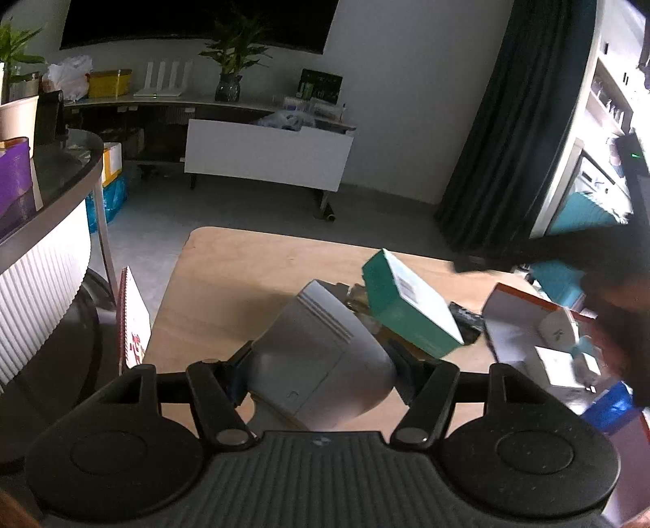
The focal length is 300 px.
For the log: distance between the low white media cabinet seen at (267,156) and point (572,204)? 143.3 centimeters
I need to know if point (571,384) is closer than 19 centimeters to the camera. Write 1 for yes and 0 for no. 0
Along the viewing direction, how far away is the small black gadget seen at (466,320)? 30.1 centimeters
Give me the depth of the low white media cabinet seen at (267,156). 97.9 centimeters
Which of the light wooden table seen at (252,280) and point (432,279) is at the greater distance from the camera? Point (432,279)
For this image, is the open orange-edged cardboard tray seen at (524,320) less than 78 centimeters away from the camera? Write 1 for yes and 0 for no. 1
